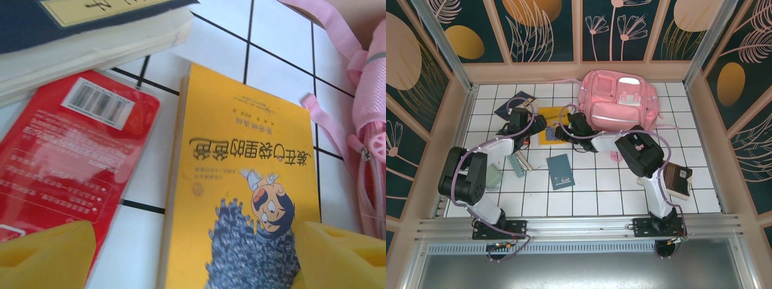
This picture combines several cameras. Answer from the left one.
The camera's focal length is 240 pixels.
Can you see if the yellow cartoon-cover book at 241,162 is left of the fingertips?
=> no
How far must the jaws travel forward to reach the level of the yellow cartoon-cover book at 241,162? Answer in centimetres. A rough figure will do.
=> around 10 cm
